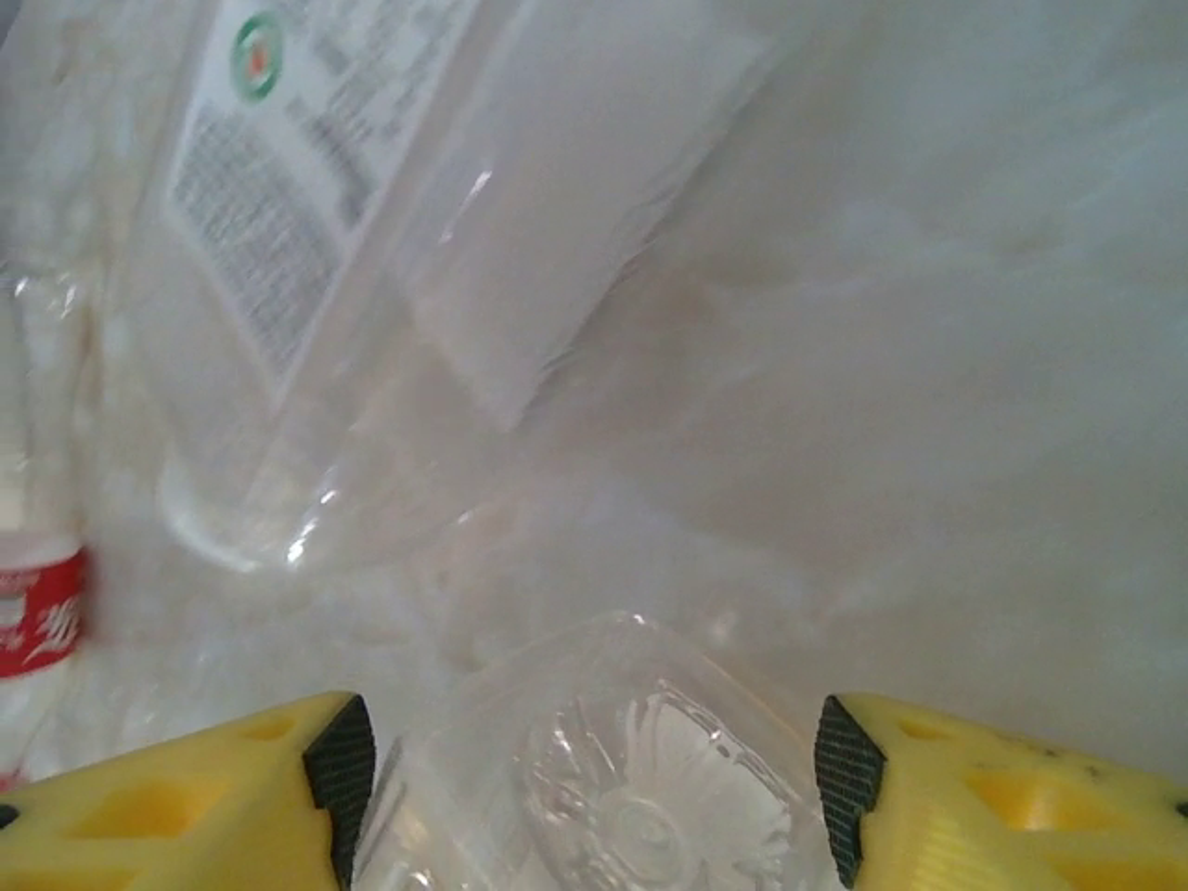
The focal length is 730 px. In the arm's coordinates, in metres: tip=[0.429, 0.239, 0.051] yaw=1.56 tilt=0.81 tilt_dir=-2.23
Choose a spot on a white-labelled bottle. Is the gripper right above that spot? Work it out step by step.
White-labelled bottle: at (372, 244)
Where the gripper would land: (743, 663)
Error right in the picture ≈ -0.028 m
Error up in the picture ≈ 0.064 m
Picture right, in the arm's axes = (cos(yaw), sin(yaw)) = (cos(1.56), sin(1.56)) = (0.011, 1.000)
Picture up, in the arm's axes = (-sin(yaw), cos(yaw)) = (-1.000, 0.011)
Move = error right × picture right + error up × picture up = -0.028 × (0.011, 1.000) + 0.064 × (-1.000, 0.011) = (-0.064, -0.027) m
New position = tip + move = (0.429, 0.239) + (-0.064, -0.027) = (0.365, 0.212) m
Distance to move = √((-0.064)² + (-0.027)²) = 0.069 m
Lined up (within 0.02 m)? 0.069 ≥ 0.02, so no
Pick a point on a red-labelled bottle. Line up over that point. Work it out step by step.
Red-labelled bottle: at (36, 611)
Where the gripper would land: (743, 663)
Error right in the picture ≈ -0.299 m
Error up in the picture ≈ -0.027 m, ignoring height (the point only appears above the landing spot because of the viewpoint)
Picture right, in the arm's axes = (cos(yaw), sin(yaw)) = (cos(1.56), sin(1.56)) = (0.011, 1.000)
Picture up, in the arm's axes = (-sin(yaw), cos(yaw)) = (-1.000, 0.011)
Move = error right × picture right + error up × picture up = -0.299 × (0.011, 1.000) + (-0.027) × (-1.000, 0.011) = (0.024, -0.299) m
New position = tip + move = (0.429, 0.239) + (0.024, -0.299) = (0.453, -0.060) m
Distance to move = √(0.024² + (-0.299)²) = 0.300 m
Lined up already (within 0.02 m)? 0.300 ≥ 0.02, so no
